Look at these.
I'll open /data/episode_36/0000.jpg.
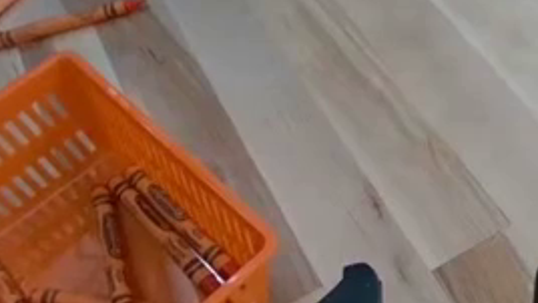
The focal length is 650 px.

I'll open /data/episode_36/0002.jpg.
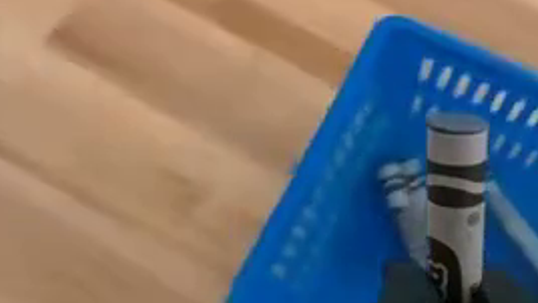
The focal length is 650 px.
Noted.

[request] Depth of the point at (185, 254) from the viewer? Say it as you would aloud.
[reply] Twenty-six centimetres
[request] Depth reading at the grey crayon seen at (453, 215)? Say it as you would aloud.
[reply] Nine centimetres
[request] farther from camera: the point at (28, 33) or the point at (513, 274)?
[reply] The point at (28, 33)
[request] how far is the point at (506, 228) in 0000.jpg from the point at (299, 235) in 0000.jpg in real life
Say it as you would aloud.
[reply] Ten centimetres
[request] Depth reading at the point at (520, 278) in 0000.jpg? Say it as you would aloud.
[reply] Twenty-seven centimetres
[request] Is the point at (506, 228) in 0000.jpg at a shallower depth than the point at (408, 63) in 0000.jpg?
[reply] Yes
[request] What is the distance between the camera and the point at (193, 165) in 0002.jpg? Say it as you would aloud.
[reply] Twenty-seven centimetres
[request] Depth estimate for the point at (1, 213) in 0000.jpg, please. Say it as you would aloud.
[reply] Thirty-four centimetres
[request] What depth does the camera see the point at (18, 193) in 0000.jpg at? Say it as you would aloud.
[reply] Thirty-four centimetres
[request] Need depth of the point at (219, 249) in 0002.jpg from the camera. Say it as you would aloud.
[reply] Twenty-six centimetres
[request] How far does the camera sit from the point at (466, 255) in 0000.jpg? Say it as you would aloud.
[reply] Twenty-eight centimetres
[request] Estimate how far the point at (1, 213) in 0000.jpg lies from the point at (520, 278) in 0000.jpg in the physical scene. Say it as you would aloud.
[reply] Twenty-four centimetres
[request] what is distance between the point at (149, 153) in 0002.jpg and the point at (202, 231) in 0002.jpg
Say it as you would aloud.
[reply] Four centimetres
